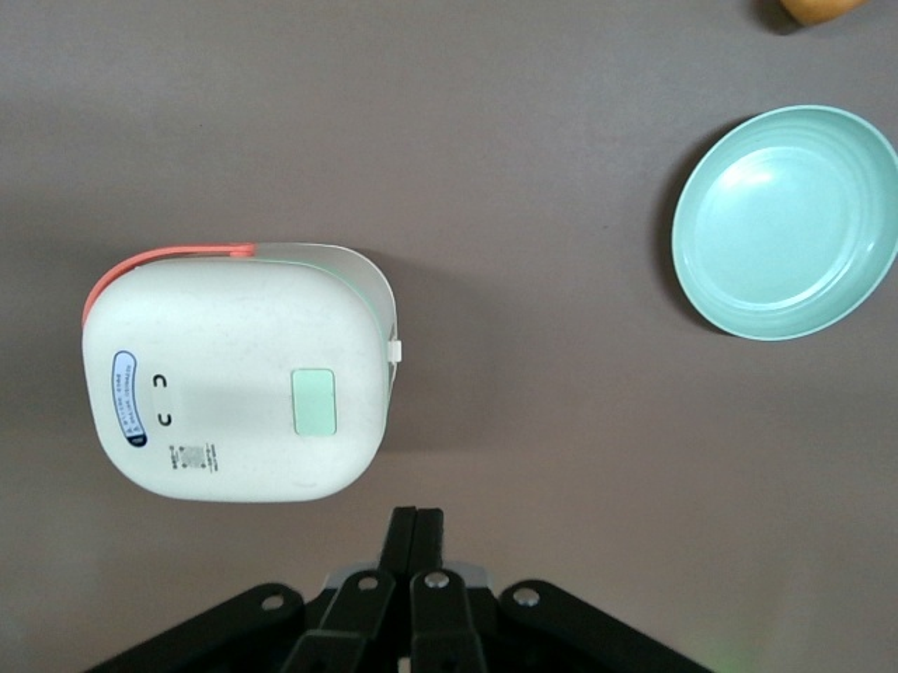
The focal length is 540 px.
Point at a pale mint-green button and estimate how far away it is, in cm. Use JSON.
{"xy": [313, 384], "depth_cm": 32.4}
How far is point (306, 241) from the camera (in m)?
0.481
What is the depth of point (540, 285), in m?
0.493
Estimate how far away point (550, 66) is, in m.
0.444
